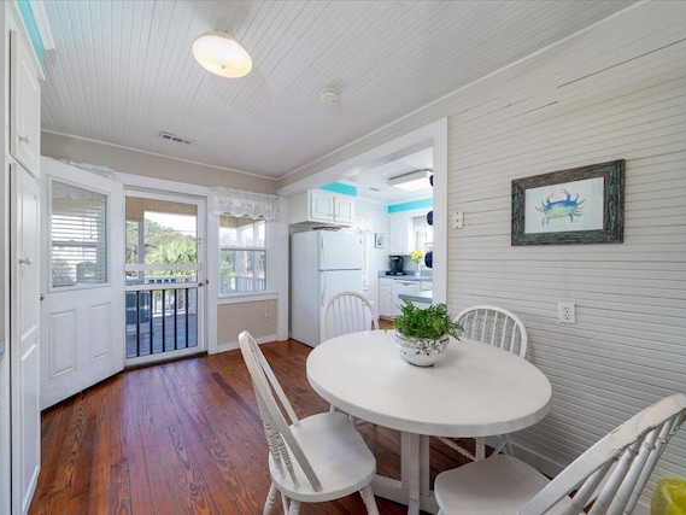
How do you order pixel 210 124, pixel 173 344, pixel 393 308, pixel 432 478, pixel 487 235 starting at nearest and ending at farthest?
pixel 432 478, pixel 487 235, pixel 210 124, pixel 173 344, pixel 393 308

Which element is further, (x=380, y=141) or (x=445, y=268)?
(x=380, y=141)

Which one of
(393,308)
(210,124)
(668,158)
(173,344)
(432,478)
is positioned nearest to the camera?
(668,158)

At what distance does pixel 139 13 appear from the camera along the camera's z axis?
1.37 meters

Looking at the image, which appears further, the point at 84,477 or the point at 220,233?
the point at 220,233

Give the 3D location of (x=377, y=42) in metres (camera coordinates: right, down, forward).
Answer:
(0.19, -1.22, 1.61)

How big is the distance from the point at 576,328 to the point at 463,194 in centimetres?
105

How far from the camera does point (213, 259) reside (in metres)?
3.59

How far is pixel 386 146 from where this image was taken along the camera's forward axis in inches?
101

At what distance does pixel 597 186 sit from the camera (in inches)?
60.1

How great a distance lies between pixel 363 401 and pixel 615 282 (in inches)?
57.2

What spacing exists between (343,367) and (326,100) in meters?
1.87

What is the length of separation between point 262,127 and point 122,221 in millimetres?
1837

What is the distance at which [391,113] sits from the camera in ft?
7.84

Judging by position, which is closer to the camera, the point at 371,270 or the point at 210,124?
the point at 210,124

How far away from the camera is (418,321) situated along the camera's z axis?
126 centimetres

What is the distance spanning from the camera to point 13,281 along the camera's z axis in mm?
1068

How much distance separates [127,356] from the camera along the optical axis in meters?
3.14

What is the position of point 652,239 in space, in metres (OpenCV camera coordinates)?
(1.46, -0.08, 1.39)

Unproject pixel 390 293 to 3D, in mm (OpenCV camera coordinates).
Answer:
(936, 735, 5752)

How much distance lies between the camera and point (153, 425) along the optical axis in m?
2.02

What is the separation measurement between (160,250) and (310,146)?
215 cm

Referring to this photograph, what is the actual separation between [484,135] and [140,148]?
11.2 feet
